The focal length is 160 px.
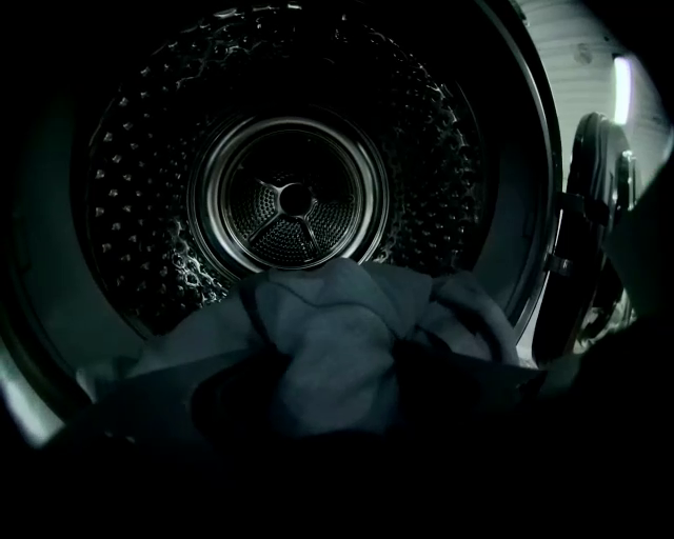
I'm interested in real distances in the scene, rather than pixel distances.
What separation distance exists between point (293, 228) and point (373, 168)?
30.8 cm

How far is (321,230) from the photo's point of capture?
1.611ft

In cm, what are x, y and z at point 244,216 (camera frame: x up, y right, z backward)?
(15.1, -26.8, -40.6)

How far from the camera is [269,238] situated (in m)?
0.452

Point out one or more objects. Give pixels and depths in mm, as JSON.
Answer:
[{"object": "drum", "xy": [294, 200], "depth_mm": 433}]

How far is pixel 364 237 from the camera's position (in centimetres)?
51.1

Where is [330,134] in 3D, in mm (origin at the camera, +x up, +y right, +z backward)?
(388, -23, -376)

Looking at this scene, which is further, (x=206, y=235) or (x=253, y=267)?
(x=253, y=267)

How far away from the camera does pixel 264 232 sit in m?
0.441

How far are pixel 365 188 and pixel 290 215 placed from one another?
0.810 ft

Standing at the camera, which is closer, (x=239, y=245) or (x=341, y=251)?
(x=239, y=245)

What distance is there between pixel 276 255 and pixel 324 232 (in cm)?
16.9

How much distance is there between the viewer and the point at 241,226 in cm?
41.3

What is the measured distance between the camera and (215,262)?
0.377 metres

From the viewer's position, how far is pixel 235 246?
41.7 centimetres

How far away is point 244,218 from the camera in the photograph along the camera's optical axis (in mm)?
408

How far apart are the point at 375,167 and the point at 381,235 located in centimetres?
21.4
